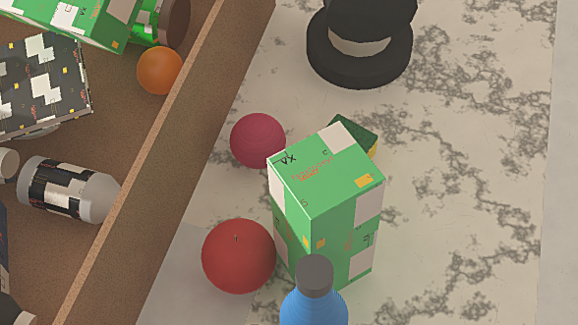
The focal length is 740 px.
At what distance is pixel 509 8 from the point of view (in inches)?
40.32

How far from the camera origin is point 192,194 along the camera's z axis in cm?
87.5

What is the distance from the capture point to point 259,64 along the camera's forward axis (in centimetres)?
98.2

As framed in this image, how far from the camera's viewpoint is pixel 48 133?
0.90m

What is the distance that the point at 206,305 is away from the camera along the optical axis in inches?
31.61
